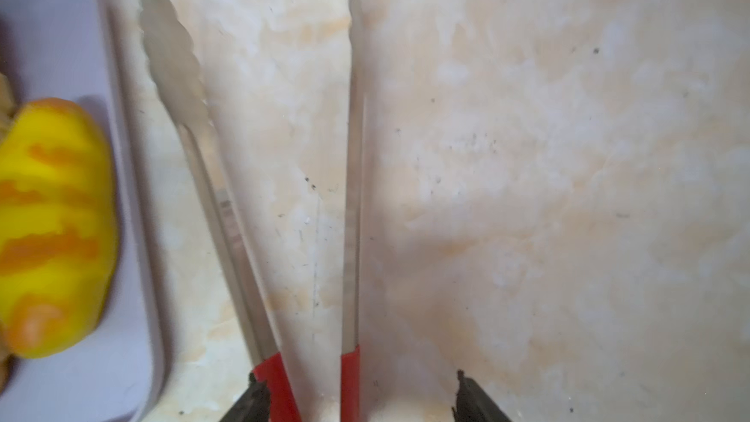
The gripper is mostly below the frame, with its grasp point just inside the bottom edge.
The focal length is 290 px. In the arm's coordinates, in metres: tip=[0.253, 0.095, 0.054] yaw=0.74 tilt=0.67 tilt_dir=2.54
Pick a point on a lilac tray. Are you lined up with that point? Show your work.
Lilac tray: at (75, 399)
Going straight down, the gripper lands at: (374, 371)
Error right in the image ≈ -0.163 m
Error up in the image ≈ -0.019 m
Image right, in the arm's axes = (cos(yaw), sin(yaw)) = (cos(0.74), sin(0.74)) = (0.738, 0.674)
Image up, in the arm's axes = (-sin(yaw), cos(yaw)) = (-0.674, 0.738)
Move = error right × image right + error up × image up = -0.163 × (0.738, 0.674) + (-0.019) × (-0.674, 0.738) = (-0.107, -0.124) m
Target = tip + move = (0.253, 0.095) + (-0.107, -0.124) = (0.146, -0.029) m
Distance to move = √((-0.107)² + (-0.124)²) = 0.164 m
Lined up (within 0.02 m)? 0.164 ≥ 0.02, so no
